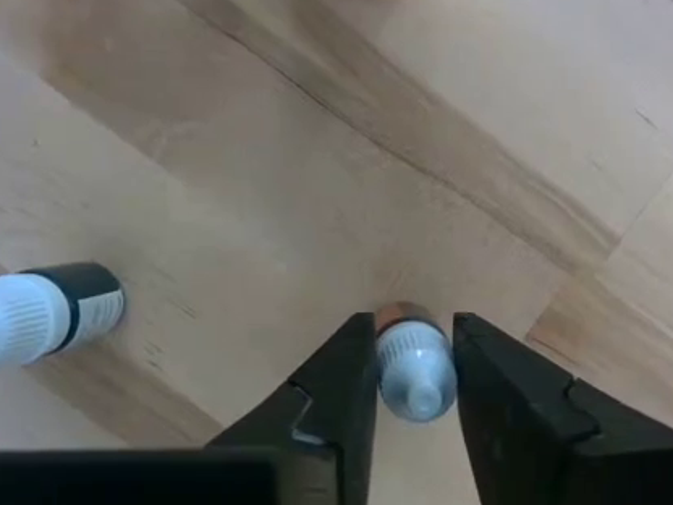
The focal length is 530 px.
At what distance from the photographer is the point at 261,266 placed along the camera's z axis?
0.135 meters

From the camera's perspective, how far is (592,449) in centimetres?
5.8

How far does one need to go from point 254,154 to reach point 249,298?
0.036 m

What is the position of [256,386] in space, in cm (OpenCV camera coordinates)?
(-2.0, 3.4, 13.7)

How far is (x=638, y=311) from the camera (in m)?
0.132

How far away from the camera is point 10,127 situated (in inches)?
5.34

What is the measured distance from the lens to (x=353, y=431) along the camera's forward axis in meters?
0.064

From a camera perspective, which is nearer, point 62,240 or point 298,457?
point 298,457

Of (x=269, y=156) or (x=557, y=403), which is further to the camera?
(x=269, y=156)

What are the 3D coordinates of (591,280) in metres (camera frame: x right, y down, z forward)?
(0.066, 0.007, 0.132)

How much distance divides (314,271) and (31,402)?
0.080 metres

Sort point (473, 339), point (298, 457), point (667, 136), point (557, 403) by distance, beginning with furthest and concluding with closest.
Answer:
point (667, 136), point (473, 339), point (557, 403), point (298, 457)

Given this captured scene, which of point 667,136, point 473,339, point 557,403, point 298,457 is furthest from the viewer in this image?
point 667,136

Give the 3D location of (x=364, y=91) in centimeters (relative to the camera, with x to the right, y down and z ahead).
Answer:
(0.7, -4.0, 13.1)

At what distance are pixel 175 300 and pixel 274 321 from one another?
0.084 feet

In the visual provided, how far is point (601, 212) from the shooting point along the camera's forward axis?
13.1 cm

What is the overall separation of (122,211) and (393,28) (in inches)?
3.22

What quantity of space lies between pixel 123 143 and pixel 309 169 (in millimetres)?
47

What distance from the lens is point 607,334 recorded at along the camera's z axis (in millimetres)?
133

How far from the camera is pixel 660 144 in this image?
0.129m

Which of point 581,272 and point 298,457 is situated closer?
point 298,457

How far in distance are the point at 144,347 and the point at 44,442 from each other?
37mm

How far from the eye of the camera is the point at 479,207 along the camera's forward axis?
0.132 metres
